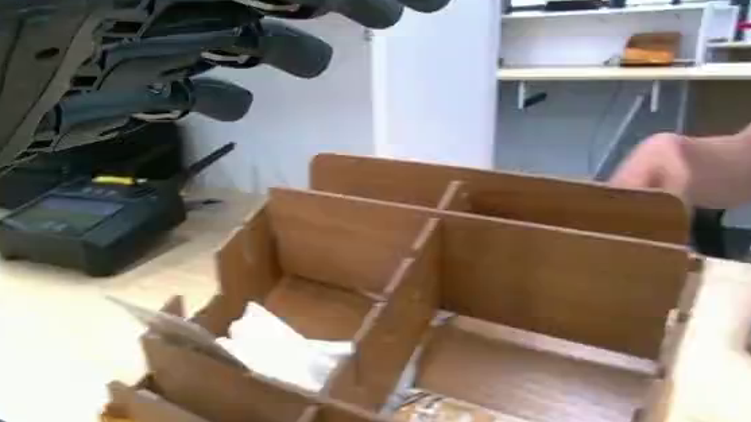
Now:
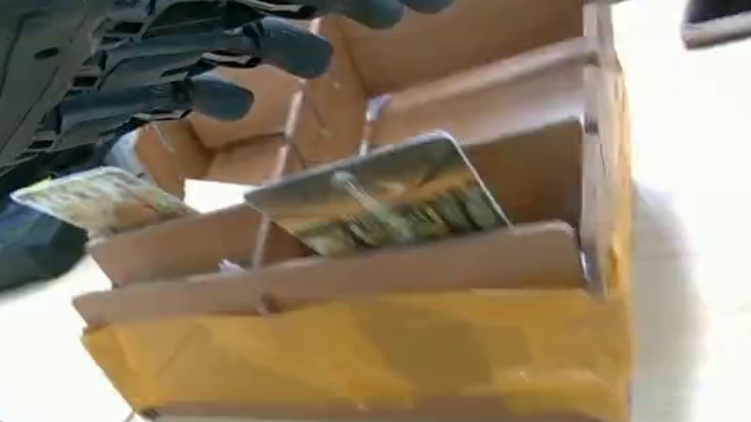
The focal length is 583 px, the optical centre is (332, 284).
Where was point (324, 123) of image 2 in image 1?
[392, 331]
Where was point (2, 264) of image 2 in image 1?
[57, 244]
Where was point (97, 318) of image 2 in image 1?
[121, 408]
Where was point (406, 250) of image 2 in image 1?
out of view
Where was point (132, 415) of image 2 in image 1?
out of view
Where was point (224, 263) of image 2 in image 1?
out of view
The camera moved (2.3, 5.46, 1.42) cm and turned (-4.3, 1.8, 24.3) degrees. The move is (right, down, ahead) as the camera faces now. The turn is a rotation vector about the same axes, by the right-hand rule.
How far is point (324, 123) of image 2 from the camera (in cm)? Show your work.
In image 1: (392, 331)
Lens distortion: small
With the camera's turn undone = (392, 331) rotated by (4.3, -1.8, -24.3) degrees = (379, 263)
Parallax in y = 263 - 123 = 140 px
Pixels from centre = 263 - 284 = -21 px
Depth = (focal length * move down - pixels from centre * move ahead) / parallax = (583 * 5.46 - (-21) * 1.42) / 140 = (3183.18 - (-29.82)) / 140 = 3213 / 140 = 22.9 cm
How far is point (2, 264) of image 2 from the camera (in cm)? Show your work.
In image 1: (57, 244)
Lens distortion: small
With the camera's turn undone = (57, 244) rotated by (4.3, -1.8, -24.3) degrees = (34, 323)
Parallax in y = 323 - 264 = 59 px
Pixels from centre = 323 - 284 = 39 px
Depth = (focal length * move down - pixels from centre * move ahead) / parallax = (583 * 5.46 - 39 * 1.42) / 59 = (3183.18 - 55.38) / 59 = 3127.8 / 59 = 53.0 cm
